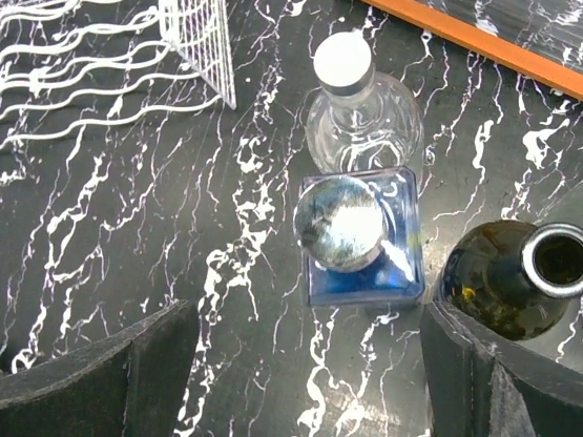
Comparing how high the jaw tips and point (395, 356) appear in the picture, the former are higher.
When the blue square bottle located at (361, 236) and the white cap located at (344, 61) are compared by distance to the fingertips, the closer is the blue square bottle.
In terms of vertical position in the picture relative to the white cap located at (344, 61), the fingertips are further down.
